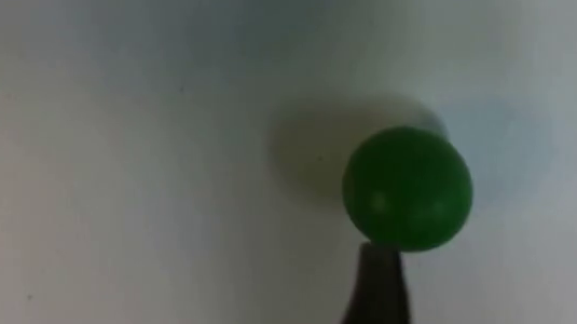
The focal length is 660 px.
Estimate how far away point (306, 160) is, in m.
0.256
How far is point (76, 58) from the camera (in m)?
0.251
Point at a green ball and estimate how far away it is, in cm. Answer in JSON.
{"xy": [407, 179], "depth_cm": 21.8}
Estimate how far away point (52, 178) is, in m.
0.263
